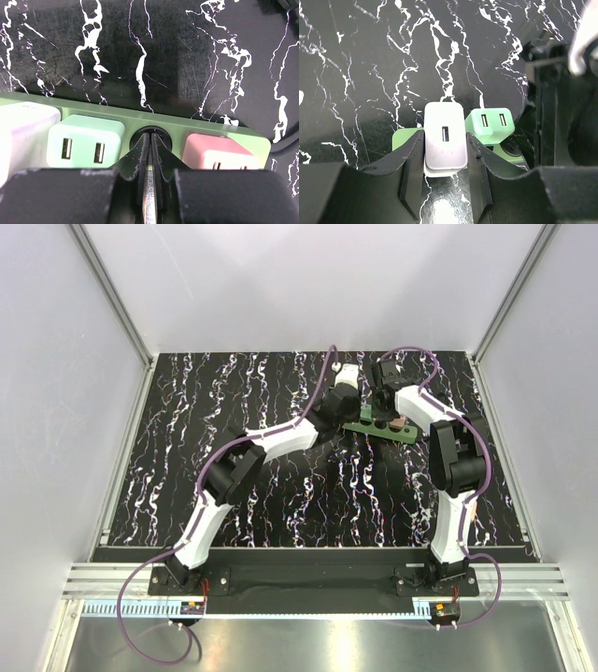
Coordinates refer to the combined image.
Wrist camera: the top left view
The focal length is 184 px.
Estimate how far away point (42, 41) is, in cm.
15.7
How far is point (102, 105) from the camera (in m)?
0.17
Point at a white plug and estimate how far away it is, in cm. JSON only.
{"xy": [23, 125], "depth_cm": 10.5}
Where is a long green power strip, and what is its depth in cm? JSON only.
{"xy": [196, 122], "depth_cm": 17.1}
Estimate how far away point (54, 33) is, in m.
0.16
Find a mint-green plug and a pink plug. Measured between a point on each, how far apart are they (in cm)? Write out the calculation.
Mint-green plug: at (85, 142), depth ≈ 10.7 cm
Pink plug: at (217, 150), depth ≈ 11.6 cm
Offset across the image ≈ 8.1 cm
Depth offset = 11.6 − 10.7 = 0.9 cm
Total distance = √(offset across the image² + depth offset²) = √(8.1² + 0.9²) = 8.1 cm
